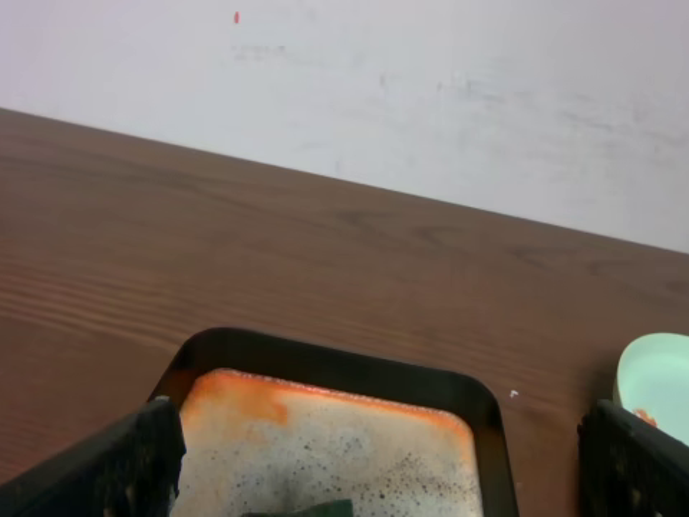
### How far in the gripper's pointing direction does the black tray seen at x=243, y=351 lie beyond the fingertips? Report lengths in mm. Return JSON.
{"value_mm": 165}

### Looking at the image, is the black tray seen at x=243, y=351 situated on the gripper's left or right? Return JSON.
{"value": "left"}

